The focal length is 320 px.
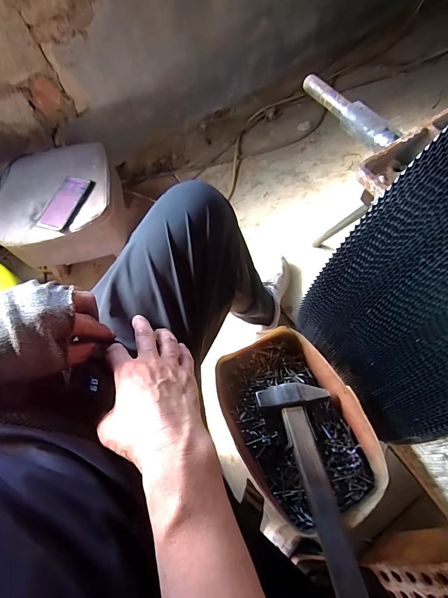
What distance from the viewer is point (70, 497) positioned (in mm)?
246

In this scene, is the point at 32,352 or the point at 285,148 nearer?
the point at 32,352

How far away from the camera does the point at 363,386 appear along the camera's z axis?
0.363 metres

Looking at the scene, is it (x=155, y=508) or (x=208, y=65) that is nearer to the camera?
(x=155, y=508)

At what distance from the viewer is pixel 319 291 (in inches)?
14.53

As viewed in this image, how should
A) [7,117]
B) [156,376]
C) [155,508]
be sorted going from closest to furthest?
[155,508], [156,376], [7,117]

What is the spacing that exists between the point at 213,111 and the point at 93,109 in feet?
1.505

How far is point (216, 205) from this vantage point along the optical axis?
1.446 ft

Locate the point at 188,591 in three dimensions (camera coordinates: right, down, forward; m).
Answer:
(-0.023, 0.188, 0.209)

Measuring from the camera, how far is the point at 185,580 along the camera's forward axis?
21.3cm

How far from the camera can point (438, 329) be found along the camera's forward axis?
0.268 meters

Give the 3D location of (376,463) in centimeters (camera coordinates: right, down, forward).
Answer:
(16.4, 17.7, 35.0)

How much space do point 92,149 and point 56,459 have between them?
850 millimetres

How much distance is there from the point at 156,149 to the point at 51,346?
1046 mm

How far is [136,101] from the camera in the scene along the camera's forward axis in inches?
40.10

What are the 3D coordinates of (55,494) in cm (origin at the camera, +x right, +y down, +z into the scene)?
(-12.5, 14.5, 24.1)

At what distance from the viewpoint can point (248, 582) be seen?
21.6 cm

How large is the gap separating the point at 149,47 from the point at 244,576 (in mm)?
1149

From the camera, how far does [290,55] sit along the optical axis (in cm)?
126.9

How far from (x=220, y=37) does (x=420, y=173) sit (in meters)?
1.104

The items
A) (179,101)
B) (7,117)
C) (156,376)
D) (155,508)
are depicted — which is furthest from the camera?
(179,101)

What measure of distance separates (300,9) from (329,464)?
4.828ft

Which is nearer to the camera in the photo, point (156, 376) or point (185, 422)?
point (185, 422)
